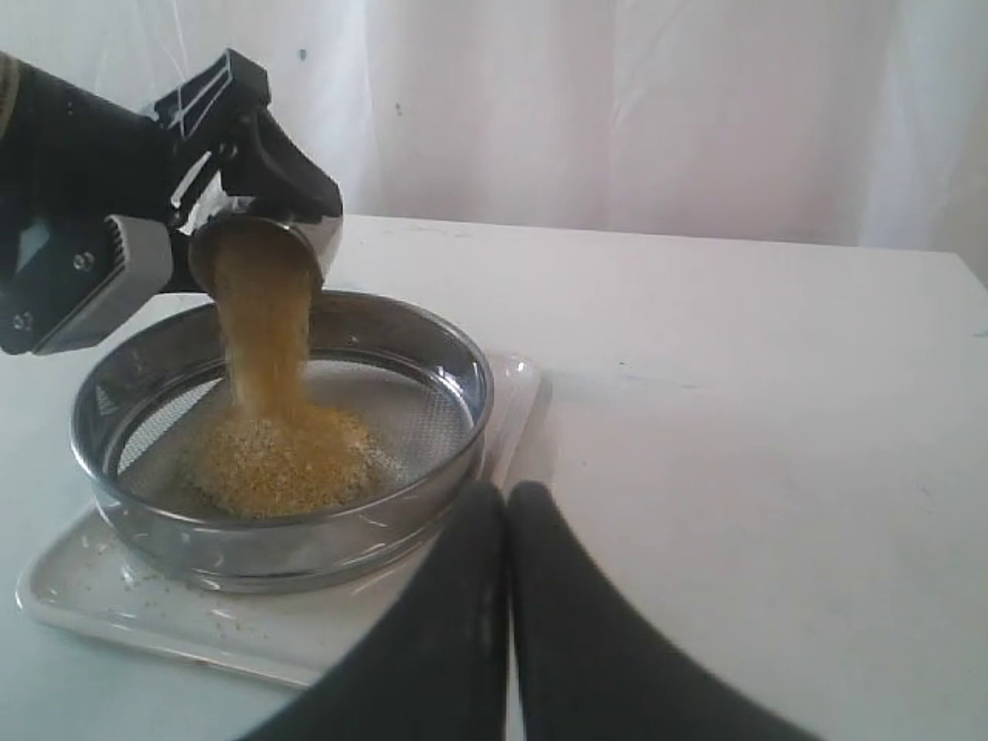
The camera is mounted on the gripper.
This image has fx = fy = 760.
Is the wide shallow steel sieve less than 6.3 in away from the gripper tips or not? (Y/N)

N

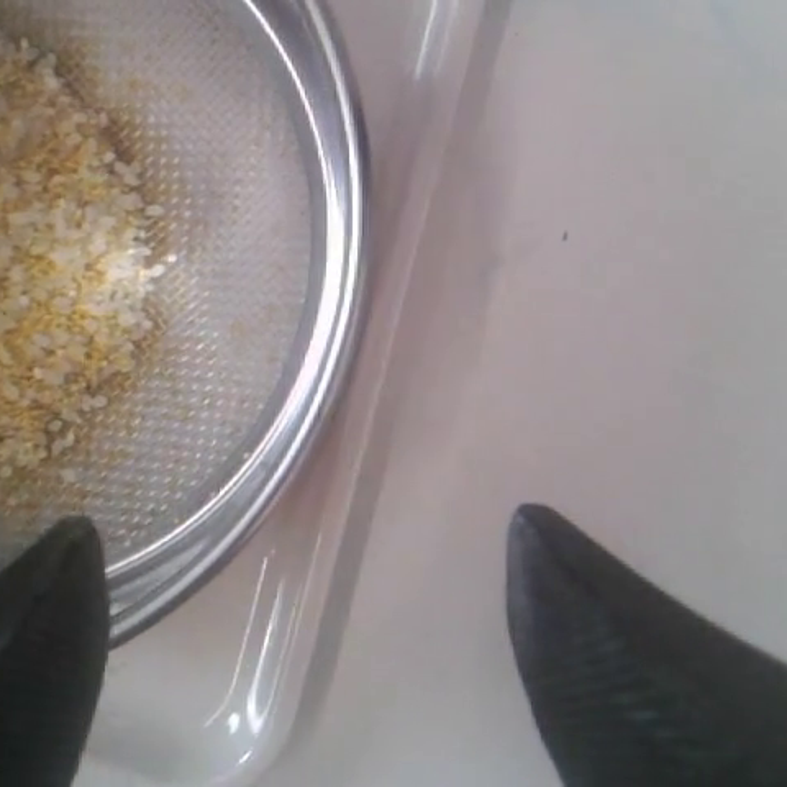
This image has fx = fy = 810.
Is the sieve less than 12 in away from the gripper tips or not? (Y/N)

Y

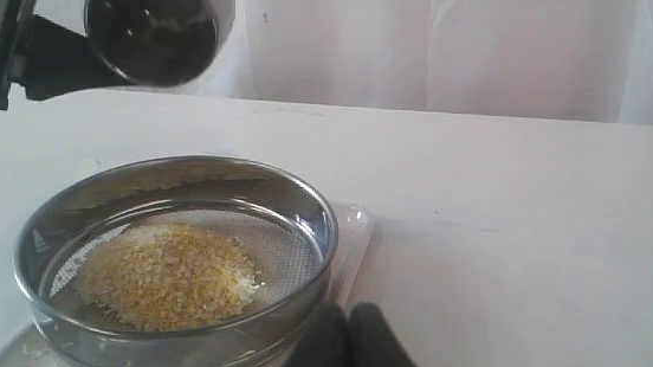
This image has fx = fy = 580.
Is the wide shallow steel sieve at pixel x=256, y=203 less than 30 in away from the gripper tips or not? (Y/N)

Y

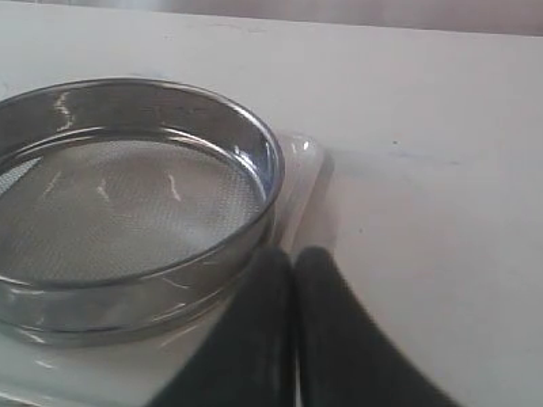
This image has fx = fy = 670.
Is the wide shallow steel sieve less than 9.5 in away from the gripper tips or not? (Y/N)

N

